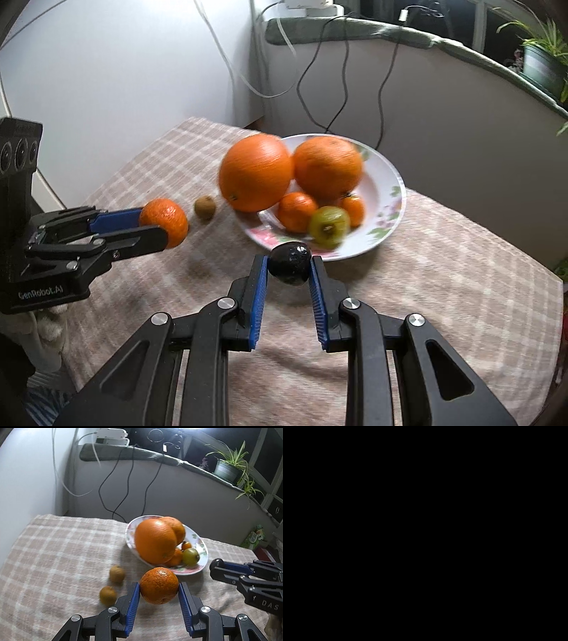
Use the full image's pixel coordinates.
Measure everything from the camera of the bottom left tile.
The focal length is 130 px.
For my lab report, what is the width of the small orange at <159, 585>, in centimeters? 3.6 cm.
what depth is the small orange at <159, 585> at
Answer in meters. 0.109 m.
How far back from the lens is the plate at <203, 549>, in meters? 0.271 m.
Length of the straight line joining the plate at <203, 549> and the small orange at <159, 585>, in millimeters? 193 mm.
